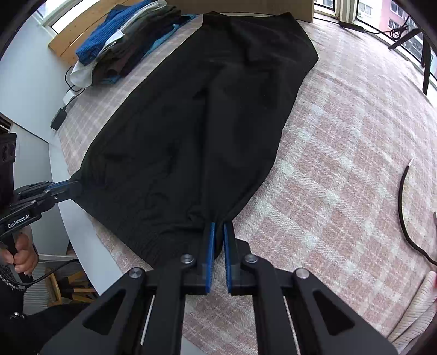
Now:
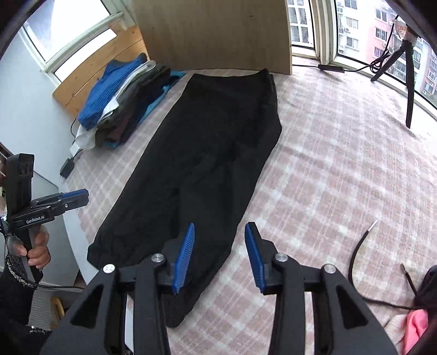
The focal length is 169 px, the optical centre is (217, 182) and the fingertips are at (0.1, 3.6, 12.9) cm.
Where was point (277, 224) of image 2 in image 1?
[323, 139]
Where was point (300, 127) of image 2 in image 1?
[329, 59]
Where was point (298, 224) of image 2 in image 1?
[345, 142]
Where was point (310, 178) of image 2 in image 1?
[349, 101]
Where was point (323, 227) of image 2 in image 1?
[370, 151]
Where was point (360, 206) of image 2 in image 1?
[398, 140]
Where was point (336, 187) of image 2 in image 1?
[374, 116]
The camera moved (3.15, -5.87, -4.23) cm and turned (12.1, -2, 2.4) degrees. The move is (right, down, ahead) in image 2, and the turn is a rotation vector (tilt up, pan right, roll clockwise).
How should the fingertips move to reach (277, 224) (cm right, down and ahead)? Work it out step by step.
Match in image 1: (323, 139)
Lens distortion: too large to triangulate
Depth: about 16.4 cm
Right of the camera: about 6.2 cm
Down from the camera: about 4.4 cm
From the fingertips = (right, down, depth) - fingertips = (6.2, 4.4, 16.4) - (0.1, 3.6, 12.9) = (6.1, 0.8, 3.5) cm
Between the fingers? no
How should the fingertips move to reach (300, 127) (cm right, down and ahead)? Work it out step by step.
Match in image 1: (329, 59)
Lens distortion: too large to triangulate
Depth: about 21.0 cm
Right of the camera: about 11.6 cm
Down from the camera: about -7.8 cm
From the fingertips = (right, down, depth) - fingertips = (11.6, -7.8, 21.0) - (0.1, 3.6, 12.9) = (11.5, -11.4, 8.1) cm
Between the fingers? no
